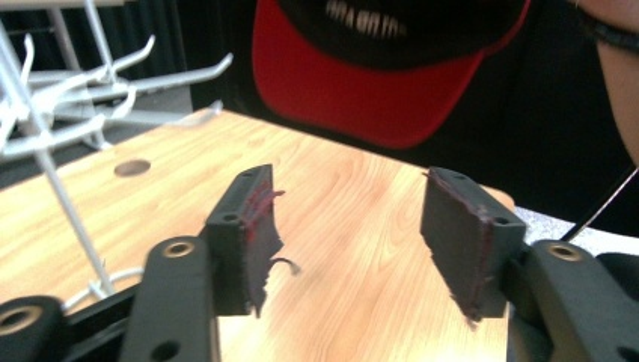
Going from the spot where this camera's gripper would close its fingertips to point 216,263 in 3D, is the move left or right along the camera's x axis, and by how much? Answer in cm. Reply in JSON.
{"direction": "left", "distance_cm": 3.3}

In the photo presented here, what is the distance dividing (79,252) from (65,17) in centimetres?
208.9

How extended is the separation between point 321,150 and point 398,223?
211 millimetres

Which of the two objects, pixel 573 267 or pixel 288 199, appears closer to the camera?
pixel 573 267

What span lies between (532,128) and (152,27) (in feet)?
7.623

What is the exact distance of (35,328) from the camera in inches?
2.00

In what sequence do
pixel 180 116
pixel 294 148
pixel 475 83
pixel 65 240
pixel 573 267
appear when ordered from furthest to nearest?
pixel 180 116 → pixel 475 83 → pixel 294 148 → pixel 65 240 → pixel 573 267

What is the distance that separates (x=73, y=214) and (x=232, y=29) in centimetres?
146.4

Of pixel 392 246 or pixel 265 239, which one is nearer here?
pixel 265 239

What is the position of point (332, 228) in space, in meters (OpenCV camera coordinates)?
(0.015, 0.057, 0.401)

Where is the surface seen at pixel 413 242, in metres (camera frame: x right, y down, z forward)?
(0.112, 0.072, 0.389)

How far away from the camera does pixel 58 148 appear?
1685mm

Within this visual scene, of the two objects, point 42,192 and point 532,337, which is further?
point 42,192

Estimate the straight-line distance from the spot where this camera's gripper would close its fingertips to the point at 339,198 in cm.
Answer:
34.1

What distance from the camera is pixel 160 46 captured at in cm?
229.2

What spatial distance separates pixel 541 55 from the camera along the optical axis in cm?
101.9

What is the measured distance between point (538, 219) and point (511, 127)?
0.387 metres

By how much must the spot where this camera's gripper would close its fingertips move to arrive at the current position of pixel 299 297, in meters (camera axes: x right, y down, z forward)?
(-0.029, 0.104, 0.201)

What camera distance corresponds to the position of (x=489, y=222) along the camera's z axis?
0.240 ft

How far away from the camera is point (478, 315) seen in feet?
0.262

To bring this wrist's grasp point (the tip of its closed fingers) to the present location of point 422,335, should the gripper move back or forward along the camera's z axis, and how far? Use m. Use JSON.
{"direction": "forward", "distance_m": 0.176}

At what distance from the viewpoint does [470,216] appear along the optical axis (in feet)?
0.257

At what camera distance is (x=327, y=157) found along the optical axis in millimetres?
547

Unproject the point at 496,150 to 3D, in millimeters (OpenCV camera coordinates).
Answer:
(665, -119, 1226)

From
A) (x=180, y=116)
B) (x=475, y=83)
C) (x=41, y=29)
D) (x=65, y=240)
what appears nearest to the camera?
(x=65, y=240)

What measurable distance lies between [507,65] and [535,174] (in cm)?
42.2

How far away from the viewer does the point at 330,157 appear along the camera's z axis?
1.795ft
